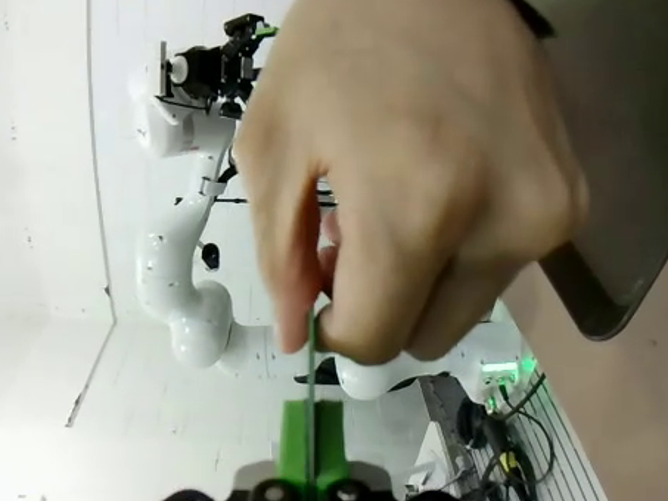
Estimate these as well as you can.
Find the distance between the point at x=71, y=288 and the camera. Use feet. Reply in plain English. It's 9.8 ft away.
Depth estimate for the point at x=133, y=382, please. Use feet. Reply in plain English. About 9.0 ft.
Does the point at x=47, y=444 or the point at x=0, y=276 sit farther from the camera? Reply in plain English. The point at x=0, y=276.
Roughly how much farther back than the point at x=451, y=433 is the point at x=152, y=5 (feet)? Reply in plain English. My estimate is 3.3 ft.
